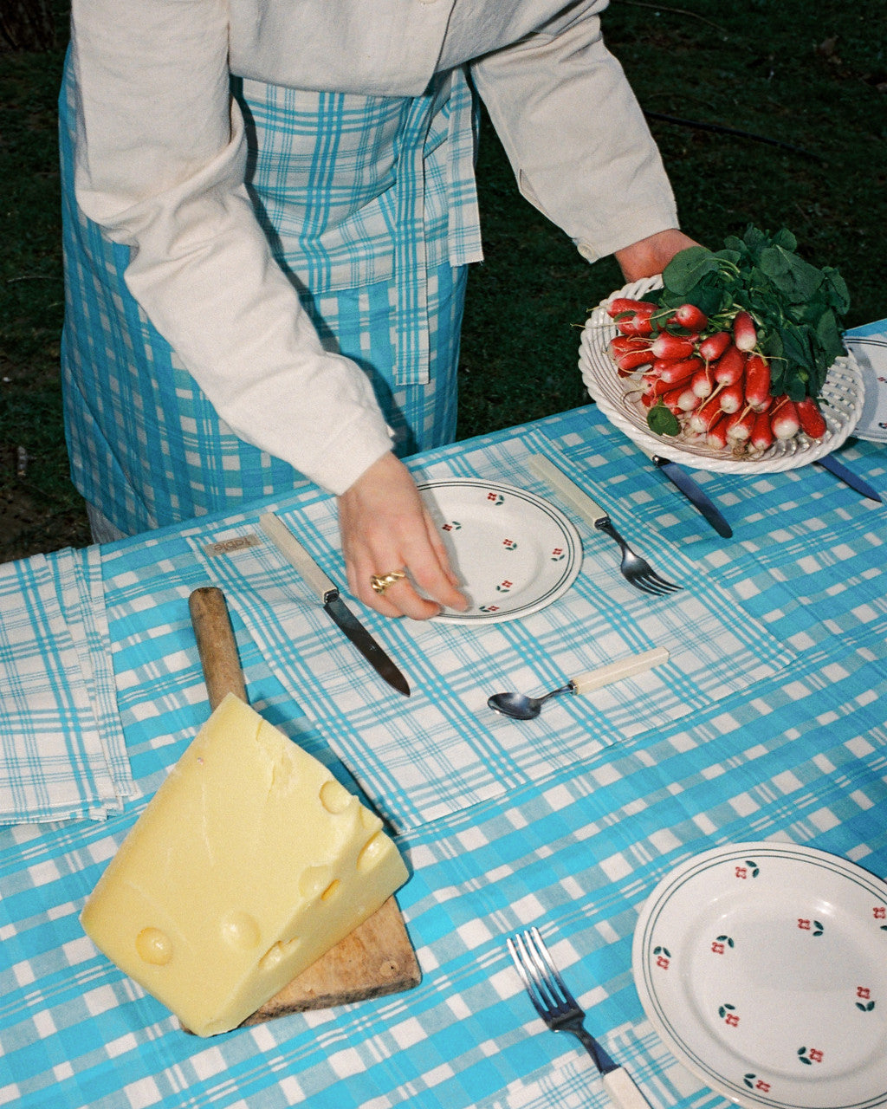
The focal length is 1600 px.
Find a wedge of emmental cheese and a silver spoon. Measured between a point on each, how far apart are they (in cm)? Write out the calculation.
Wedge of emmental cheese: pixel (237, 874), depth ≈ 114.6 cm
Silver spoon: pixel (578, 684), depth ≈ 137.4 cm
Offset across the image ≈ 28.7 cm
Depth offset = 137.4 − 114.6 = 22.8 cm
Straight-line distance = √(offset across the image² + depth offset²) = √(28.7² + 22.8²) = 36.7 cm
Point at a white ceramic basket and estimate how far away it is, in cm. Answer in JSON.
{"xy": [696, 450], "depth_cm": 152.5}
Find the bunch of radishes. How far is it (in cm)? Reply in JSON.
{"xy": [704, 377], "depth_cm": 150.4}
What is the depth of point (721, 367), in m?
1.50
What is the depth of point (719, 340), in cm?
150.1
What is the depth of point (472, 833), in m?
1.29
